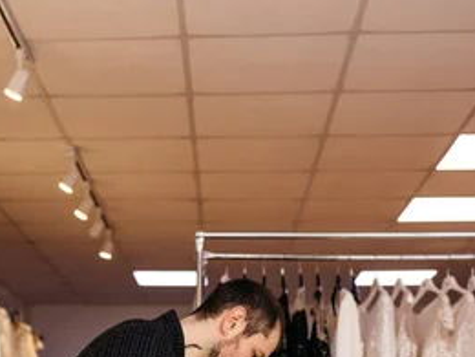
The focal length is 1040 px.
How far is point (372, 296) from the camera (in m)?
3.731
